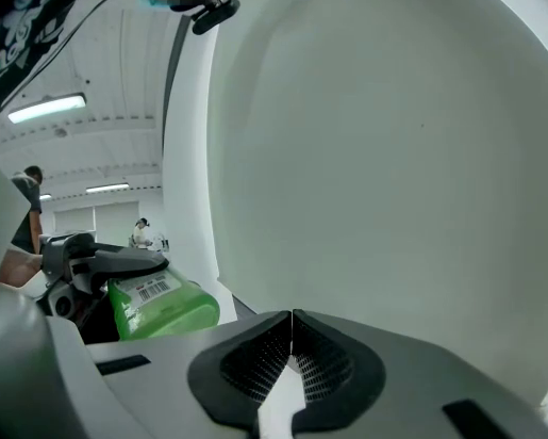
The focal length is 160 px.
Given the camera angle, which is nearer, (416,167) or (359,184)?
(416,167)

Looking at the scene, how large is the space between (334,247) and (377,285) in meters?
0.065

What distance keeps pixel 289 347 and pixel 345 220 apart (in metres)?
0.137

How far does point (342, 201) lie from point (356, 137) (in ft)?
0.235

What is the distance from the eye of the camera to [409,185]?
4.66 inches

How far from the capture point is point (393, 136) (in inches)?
4.80

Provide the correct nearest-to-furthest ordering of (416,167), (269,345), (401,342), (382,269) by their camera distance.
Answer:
(401,342)
(269,345)
(416,167)
(382,269)

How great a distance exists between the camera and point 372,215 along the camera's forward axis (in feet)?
0.479

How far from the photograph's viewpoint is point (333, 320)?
8.0cm

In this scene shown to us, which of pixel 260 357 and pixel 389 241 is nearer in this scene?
pixel 260 357

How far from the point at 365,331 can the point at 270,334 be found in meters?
0.050

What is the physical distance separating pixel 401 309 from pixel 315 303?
115mm

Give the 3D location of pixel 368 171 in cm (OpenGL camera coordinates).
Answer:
(9.5, 5.1, -14.4)

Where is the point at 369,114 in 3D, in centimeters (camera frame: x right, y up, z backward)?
(9.6, 11.0, -13.4)

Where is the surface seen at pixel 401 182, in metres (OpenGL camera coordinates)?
(0.119, 0.036, -0.123)

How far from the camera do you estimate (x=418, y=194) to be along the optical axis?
0.113 m

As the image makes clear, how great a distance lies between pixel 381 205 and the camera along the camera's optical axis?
0.139m

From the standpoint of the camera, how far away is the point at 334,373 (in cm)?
5.2

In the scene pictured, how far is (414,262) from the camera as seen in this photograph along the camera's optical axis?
0.118 metres

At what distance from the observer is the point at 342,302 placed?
0.583 feet

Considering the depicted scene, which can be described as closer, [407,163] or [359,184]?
[407,163]

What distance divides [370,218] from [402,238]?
37 millimetres

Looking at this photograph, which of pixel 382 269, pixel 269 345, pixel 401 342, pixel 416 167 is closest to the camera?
pixel 401 342
